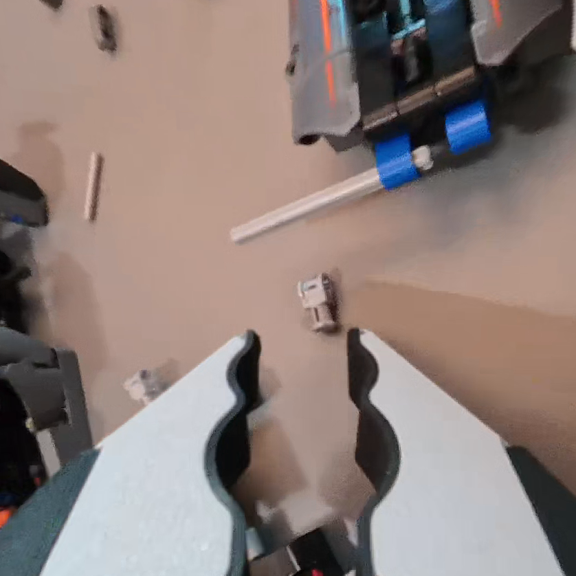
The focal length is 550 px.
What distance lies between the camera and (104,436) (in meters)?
0.204

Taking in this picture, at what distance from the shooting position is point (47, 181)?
0.238m

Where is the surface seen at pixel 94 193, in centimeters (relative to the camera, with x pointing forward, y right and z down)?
(21.9, -7.2, -3.2)

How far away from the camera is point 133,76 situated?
0.220 meters

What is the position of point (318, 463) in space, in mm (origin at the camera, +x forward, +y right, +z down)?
(157, 9, 53)

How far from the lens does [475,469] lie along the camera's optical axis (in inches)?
3.32

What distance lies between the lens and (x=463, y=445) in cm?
9.0

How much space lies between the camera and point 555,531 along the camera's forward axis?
2.82 inches

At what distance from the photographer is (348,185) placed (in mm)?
136

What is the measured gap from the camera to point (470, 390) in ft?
0.453

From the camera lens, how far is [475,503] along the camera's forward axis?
0.077m
